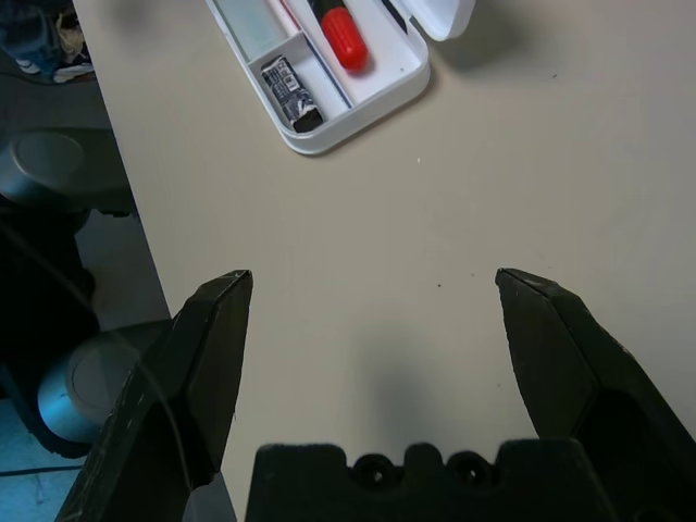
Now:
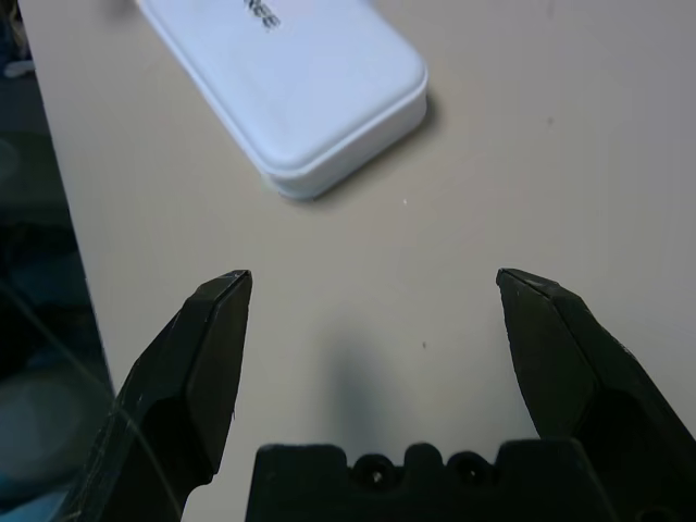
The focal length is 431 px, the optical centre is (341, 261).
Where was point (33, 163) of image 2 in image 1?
[92, 155]
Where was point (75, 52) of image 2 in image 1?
[126, 52]
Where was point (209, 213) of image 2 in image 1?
[243, 183]
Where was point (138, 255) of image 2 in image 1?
[186, 221]
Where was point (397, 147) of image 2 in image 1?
[405, 116]
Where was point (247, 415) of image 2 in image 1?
[280, 349]
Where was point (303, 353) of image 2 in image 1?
[326, 297]
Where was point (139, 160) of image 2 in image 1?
[184, 141]
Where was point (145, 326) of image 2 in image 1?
[194, 280]
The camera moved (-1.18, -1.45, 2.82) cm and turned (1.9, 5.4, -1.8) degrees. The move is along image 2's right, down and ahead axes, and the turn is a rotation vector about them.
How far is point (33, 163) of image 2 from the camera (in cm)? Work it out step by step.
Match in image 1: (92, 155)
Lens distortion: small
With the camera's turn undone = (92, 155) rotated by (-1.9, -5.4, 1.8) degrees = (40, 155)
Parallax in y = 155 − 163 = -8 px, too small to triangulate
Depth ≈ 39.1 cm
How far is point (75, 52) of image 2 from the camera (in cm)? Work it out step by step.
Match in image 1: (126, 52)
Lens distortion: small
With the camera's turn undone = (126, 52) rotated by (-1.9, -5.4, 1.8) degrees = (84, 51)
Parallax in x = 84 − 75 = 9 px, too small to triangulate
Depth ≈ 24.3 cm
